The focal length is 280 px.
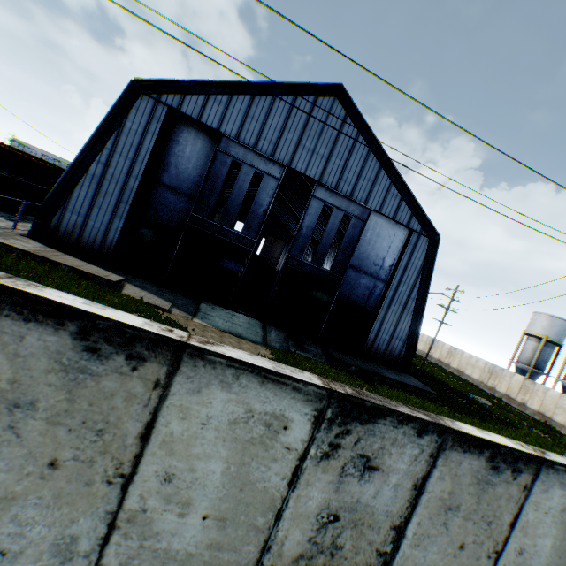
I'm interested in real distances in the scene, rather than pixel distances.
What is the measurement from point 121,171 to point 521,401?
44.6 metres

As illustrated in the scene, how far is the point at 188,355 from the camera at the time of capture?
80.4 inches

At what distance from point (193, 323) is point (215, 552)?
14062mm

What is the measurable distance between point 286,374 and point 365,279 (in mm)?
20255

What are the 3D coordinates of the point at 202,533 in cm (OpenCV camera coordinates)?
(-64, 198, 223)

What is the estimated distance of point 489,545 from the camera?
113 inches

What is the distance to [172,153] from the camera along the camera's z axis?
720 inches

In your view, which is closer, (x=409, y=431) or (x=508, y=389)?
(x=409, y=431)

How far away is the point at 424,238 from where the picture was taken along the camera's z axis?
72.2ft

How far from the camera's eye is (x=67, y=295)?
1.99m

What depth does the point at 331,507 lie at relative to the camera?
244 cm

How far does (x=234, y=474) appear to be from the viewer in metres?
2.22

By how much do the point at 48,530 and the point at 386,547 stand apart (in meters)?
2.77

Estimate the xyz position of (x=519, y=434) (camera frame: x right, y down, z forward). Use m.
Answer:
(16.47, 10.56, 19.70)

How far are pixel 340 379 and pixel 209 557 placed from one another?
13.9 metres

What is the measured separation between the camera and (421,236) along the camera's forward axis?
22.0 m

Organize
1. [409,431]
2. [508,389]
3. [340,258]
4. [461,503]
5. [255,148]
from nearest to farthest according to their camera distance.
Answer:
[409,431] → [461,503] → [255,148] → [340,258] → [508,389]

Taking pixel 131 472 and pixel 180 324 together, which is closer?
pixel 131 472

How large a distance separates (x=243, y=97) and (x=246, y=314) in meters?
14.3

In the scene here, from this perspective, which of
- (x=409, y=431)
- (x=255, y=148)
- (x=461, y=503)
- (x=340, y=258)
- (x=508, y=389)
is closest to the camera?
(x=409, y=431)

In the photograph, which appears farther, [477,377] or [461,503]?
[477,377]

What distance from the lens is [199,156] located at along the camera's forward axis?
61.2ft

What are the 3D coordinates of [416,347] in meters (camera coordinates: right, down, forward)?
(10.64, 5.13, 22.62)
